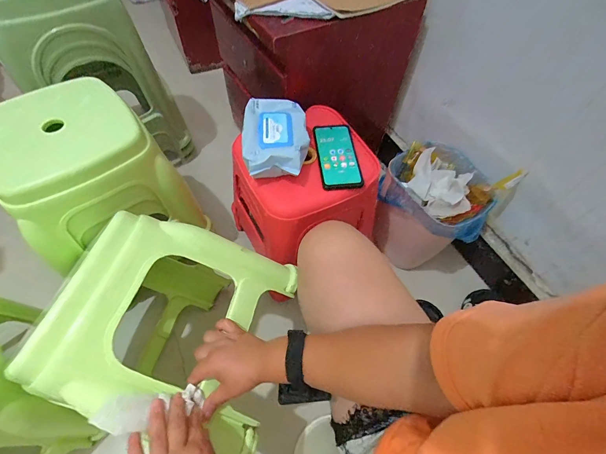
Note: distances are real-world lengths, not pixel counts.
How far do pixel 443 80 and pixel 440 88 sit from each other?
34 mm

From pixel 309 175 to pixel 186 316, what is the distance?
480mm

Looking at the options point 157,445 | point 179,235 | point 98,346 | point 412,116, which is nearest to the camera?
point 157,445

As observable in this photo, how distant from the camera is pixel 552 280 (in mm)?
754

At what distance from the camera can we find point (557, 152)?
630mm

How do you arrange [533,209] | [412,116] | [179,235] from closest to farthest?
[179,235]
[533,209]
[412,116]

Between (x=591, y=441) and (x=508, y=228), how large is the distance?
736 millimetres

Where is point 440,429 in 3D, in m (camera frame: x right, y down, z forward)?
(0.121, 0.178, 0.274)

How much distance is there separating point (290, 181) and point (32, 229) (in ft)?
1.486

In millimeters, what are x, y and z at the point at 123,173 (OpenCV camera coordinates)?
(-329, -98, 572)

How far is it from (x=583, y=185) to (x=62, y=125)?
1.009 m

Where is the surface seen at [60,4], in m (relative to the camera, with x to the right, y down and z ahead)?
(-0.526, -0.481, 0.675)

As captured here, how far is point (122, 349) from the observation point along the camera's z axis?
760mm

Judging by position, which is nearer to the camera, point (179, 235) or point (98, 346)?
point (98, 346)

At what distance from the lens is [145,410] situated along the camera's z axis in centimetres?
37.2

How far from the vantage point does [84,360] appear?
1.220 feet

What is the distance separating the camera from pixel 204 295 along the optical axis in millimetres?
791

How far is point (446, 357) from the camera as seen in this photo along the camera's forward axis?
0.925 ft

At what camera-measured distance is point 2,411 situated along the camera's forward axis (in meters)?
0.471

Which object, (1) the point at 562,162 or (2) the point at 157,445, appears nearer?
(2) the point at 157,445

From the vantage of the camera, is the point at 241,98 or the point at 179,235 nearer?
the point at 179,235

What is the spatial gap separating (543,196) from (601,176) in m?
0.108

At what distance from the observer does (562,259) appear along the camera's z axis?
716 mm
